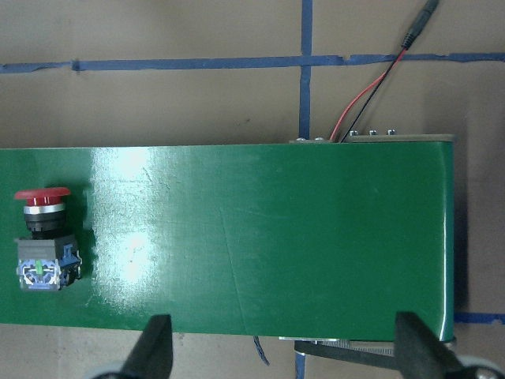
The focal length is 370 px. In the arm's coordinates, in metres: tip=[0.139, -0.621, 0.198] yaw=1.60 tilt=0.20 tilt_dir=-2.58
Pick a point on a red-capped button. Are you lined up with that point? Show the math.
Red-capped button: pixel (41, 197)
Spot straight below the gripper: (287, 272)
Gap right in the image ≈ -0.191 m
Gap up in the image ≈ 0.064 m
Image right, in the arm's axes = (cos(yaw), sin(yaw)) = (cos(1.60), sin(1.60)) = (-0.029, 1.000)
Image up, in the arm's axes = (-sin(yaw), cos(yaw)) = (-1.000, -0.029)
Move = gap right × image right + gap up × image up = -0.191 × (-0.029, 1.000) + 0.064 × (-1.000, -0.029) = (-0.058, -0.193) m
Goal = tip + move = (0.139, -0.621) + (-0.058, -0.193) = (0.081, -0.814) m
Length of the move = √((-0.058)² + (-0.193)²) = 0.202 m
Lined up (within 0.02 m)? 0.202 ≥ 0.02, so no
